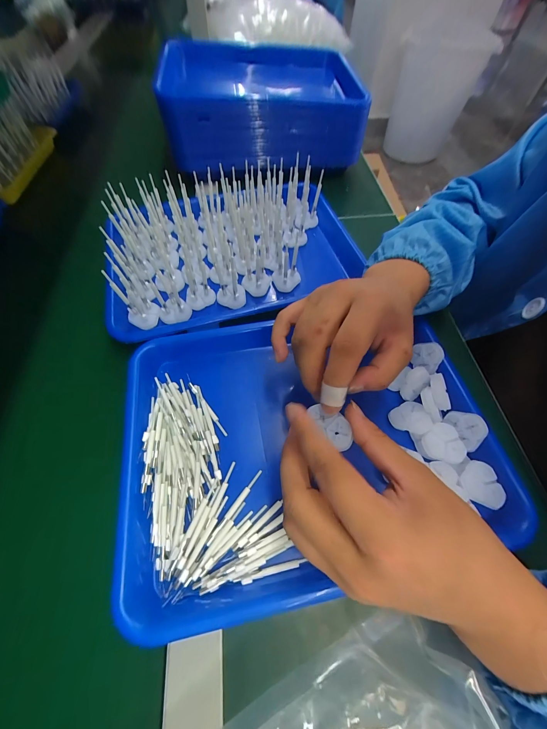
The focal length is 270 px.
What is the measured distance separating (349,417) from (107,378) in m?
0.71

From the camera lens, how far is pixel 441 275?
0.27 meters

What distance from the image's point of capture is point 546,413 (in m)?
0.30

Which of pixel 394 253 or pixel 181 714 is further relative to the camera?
pixel 394 253

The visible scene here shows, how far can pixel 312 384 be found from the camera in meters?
0.20

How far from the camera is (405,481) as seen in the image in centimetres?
16.1

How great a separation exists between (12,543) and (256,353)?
719 mm

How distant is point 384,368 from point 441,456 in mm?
110

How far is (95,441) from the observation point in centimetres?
69.7

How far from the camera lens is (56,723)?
47.5 centimetres

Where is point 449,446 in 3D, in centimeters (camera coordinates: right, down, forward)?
(16.3, 7.6, 24.6)

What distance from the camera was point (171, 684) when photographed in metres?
0.19

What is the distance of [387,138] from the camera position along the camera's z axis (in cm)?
176.6

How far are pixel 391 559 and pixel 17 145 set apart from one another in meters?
0.77

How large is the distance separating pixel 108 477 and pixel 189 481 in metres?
0.61

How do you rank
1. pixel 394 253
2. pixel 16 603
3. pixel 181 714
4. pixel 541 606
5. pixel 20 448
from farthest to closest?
pixel 20 448, pixel 16 603, pixel 394 253, pixel 181 714, pixel 541 606

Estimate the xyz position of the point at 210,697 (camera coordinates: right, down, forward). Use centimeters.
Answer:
(-4.1, 21.6, 17.3)

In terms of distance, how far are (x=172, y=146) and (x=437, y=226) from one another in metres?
0.43

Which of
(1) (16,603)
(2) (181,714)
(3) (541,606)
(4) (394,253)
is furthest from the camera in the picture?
(1) (16,603)

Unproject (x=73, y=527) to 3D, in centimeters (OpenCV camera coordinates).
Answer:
(-47.6, 38.6, 63.4)

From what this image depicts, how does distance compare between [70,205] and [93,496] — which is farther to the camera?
[93,496]

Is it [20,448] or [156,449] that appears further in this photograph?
[20,448]

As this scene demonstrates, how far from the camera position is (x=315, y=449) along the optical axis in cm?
15.8
